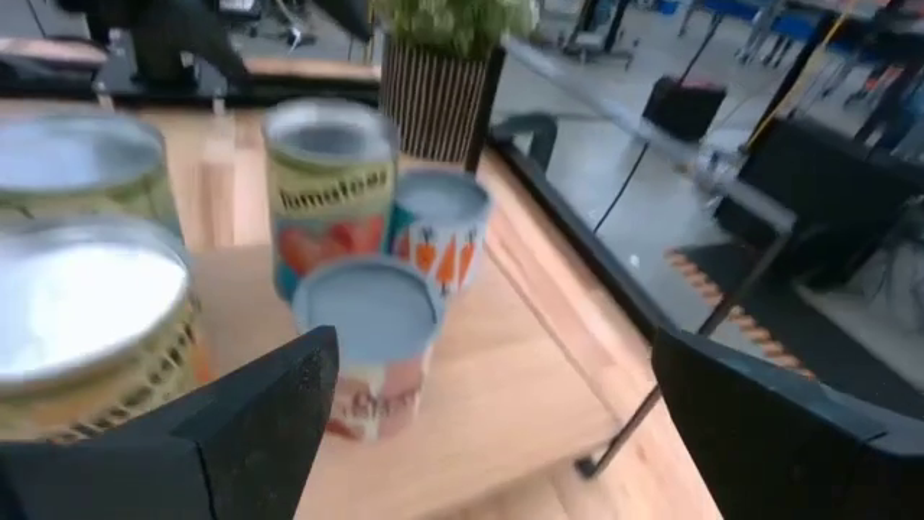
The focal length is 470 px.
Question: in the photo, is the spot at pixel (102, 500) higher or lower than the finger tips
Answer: lower

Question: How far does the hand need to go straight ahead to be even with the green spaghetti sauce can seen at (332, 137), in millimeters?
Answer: 144 millimeters

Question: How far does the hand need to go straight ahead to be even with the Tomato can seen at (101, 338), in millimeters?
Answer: 9 millimeters

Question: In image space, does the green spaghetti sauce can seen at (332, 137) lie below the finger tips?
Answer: no

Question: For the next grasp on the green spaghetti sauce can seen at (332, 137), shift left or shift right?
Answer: left

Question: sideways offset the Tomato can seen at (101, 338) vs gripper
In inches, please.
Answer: left: 4.0 inches

